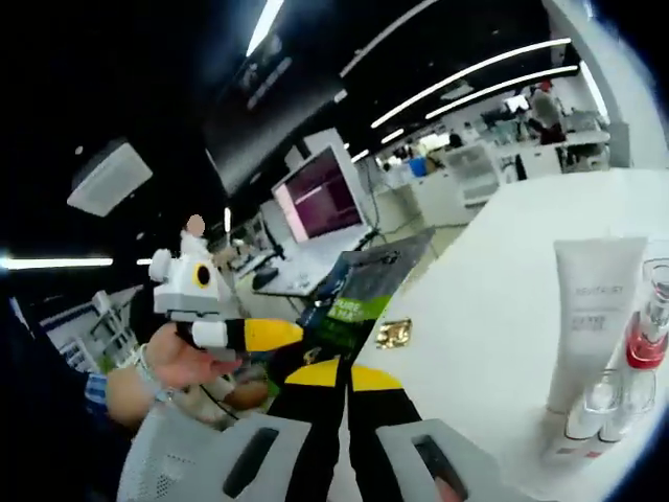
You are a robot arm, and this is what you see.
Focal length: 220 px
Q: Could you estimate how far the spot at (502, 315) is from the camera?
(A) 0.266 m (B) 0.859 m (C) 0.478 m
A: (A)
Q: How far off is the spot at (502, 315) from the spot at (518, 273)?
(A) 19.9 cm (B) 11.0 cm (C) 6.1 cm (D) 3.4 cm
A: (B)
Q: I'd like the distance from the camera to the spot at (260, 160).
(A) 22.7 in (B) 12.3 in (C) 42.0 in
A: (A)
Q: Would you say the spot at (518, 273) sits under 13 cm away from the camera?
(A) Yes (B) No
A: (B)
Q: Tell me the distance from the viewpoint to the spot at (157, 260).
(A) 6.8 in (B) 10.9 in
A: (A)
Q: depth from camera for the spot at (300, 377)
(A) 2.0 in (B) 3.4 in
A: (B)
